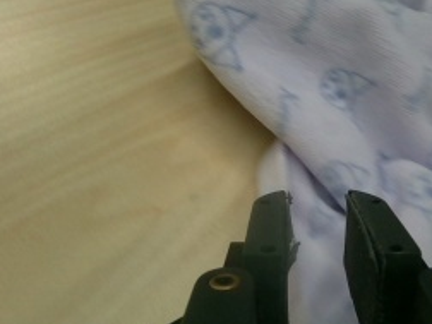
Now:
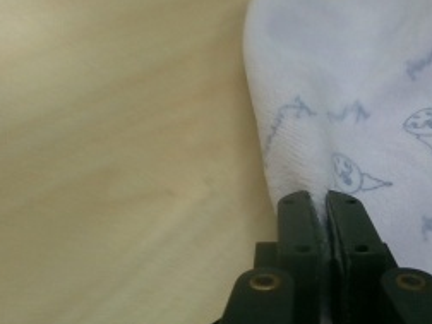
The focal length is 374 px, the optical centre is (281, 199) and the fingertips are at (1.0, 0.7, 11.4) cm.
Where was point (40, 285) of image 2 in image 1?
[35, 297]
